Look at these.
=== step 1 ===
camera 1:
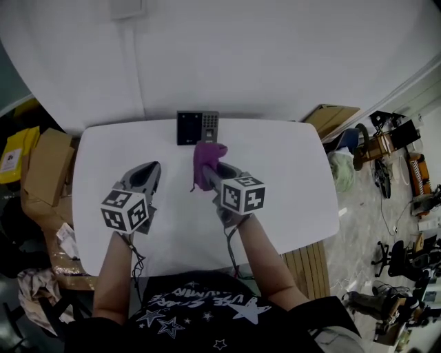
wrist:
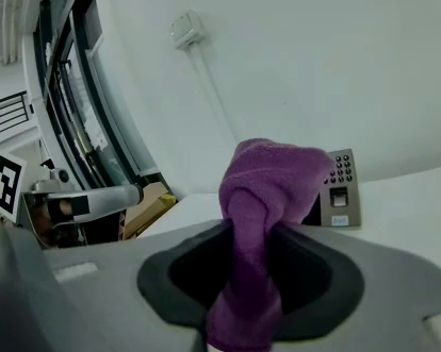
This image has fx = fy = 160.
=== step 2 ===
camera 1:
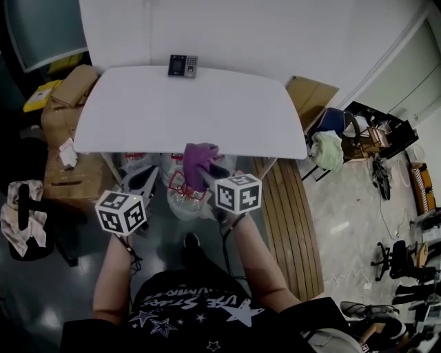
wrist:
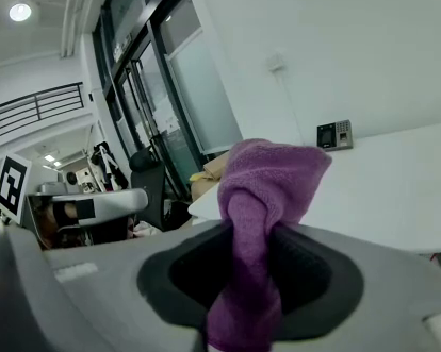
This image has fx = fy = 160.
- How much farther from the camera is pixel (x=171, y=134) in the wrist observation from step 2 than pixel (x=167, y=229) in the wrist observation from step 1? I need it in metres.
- 1.640 m
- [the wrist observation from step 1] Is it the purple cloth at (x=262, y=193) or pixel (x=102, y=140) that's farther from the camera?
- Pixel (x=102, y=140)
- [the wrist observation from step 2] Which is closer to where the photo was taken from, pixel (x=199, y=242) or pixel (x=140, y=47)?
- Pixel (x=199, y=242)
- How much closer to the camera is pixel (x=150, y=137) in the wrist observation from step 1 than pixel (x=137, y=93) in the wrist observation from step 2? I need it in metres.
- 1.619 m
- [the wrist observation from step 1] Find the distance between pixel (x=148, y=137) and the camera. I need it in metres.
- Approx. 0.595 m
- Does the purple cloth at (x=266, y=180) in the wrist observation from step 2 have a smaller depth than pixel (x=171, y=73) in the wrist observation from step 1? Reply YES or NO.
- YES
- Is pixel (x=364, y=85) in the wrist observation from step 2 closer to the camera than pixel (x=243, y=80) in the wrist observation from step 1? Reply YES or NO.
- NO
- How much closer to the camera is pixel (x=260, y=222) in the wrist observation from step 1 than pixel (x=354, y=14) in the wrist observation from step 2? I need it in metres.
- 0.232 m
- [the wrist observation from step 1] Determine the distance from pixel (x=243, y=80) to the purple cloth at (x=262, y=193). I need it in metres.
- Approx. 0.358 m
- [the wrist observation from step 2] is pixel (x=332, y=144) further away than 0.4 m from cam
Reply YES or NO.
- YES
